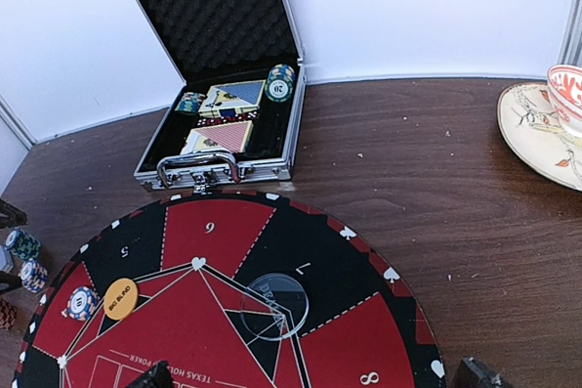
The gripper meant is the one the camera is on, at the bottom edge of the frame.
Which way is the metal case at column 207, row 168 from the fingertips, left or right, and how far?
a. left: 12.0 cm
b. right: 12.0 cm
a. left: 12.0 cm
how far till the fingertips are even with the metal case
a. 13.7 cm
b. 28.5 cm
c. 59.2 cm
b. 28.5 cm
